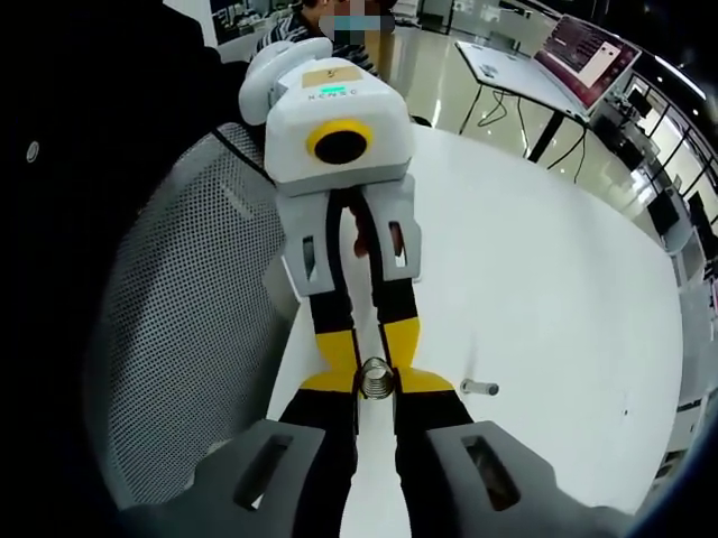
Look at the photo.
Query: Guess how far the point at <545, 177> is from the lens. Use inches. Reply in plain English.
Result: The point at <545, 177> appears at a camera distance of 14.5 inches.
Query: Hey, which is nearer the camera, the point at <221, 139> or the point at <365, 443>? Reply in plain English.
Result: Between the point at <365, 443> and the point at <221, 139>, the nearer to the camera turns out to be the point at <221, 139>.
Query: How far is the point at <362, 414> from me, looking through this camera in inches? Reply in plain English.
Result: From the look of it, the point at <362, 414> is 7.9 inches from the camera.
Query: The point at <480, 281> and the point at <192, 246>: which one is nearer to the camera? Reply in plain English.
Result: Between the point at <192, 246> and the point at <480, 281>, the nearer to the camera turns out to be the point at <192, 246>.
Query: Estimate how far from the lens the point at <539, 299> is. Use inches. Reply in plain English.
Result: The camera sees the point at <539, 299> at a depth of 10.1 inches.
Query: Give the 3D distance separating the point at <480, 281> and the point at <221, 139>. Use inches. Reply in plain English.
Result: The vector from the point at <480, 281> to the point at <221, 139> has a length of 12.1 inches.
